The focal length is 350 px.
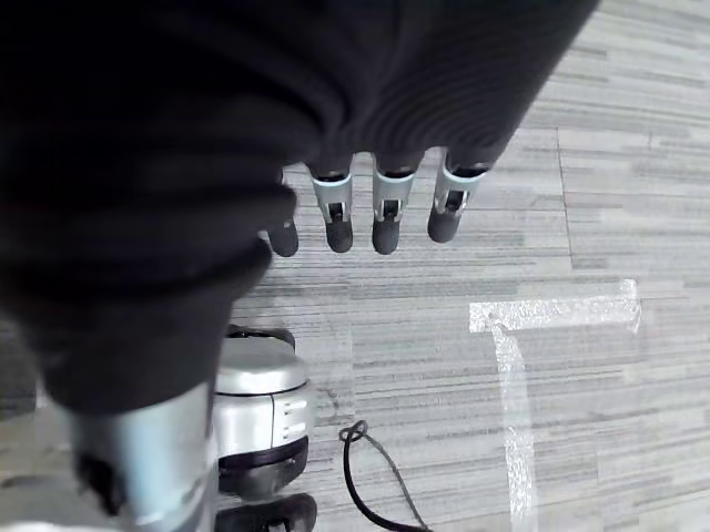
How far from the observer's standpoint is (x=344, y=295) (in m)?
0.622

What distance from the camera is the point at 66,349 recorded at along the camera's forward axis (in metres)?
0.072

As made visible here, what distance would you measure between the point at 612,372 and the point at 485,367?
28.1 centimetres

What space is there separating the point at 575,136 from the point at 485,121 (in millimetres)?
894

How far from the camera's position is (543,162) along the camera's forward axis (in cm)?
74.7

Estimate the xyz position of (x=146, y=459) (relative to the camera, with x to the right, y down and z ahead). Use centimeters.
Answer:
(-5.4, 5.1, 10.0)

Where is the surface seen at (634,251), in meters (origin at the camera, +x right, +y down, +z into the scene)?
(0.638, -0.068, 0.750)

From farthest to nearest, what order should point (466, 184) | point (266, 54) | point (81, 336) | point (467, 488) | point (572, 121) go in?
point (572, 121), point (467, 488), point (466, 184), point (81, 336), point (266, 54)

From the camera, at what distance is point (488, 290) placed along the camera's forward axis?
0.682 m

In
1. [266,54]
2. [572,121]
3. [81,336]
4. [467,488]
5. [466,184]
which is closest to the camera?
[266,54]

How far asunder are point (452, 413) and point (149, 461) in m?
0.613

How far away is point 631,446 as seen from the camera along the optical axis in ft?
2.199

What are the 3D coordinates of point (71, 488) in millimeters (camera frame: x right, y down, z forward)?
(-90, 70, 118)

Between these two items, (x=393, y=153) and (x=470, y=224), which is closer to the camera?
(x=393, y=153)

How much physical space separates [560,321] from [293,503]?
1.959ft

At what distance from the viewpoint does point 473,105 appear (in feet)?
0.221

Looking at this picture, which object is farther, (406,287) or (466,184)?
(406,287)

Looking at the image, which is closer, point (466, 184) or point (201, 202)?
point (201, 202)

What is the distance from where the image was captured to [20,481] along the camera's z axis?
0.387ft

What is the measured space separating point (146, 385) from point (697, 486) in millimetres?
1043

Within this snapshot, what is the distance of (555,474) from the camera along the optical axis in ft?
2.096

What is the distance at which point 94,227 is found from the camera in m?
0.061

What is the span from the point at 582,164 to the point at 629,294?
0.962ft
